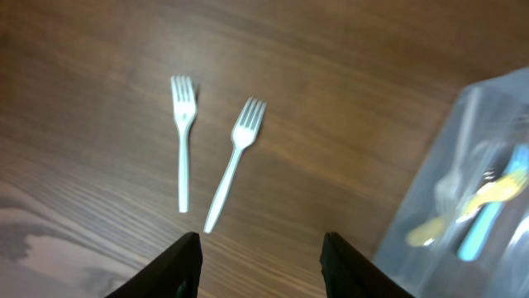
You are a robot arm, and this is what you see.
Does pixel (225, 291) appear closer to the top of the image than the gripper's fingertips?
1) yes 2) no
2

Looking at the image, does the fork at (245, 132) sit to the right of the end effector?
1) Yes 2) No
2

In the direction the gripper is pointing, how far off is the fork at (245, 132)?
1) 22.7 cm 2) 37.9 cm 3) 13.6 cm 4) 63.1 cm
1

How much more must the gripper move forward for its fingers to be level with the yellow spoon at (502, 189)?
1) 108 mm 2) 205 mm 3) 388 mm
2

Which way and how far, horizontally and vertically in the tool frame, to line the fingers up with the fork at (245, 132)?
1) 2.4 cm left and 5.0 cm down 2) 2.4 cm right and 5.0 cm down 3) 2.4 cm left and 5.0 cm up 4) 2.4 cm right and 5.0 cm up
1

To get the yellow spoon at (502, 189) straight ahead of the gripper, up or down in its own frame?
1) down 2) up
1

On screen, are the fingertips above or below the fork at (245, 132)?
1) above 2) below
2

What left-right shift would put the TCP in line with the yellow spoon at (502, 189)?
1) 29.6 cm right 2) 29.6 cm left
1

